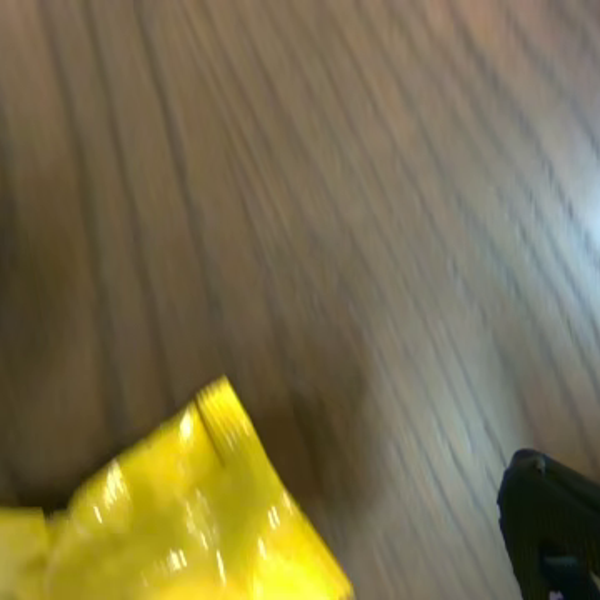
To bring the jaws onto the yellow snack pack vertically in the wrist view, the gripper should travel 4.0 centimetres down.
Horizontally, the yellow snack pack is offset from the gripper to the left.
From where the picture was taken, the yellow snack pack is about 13.9 centimetres away.
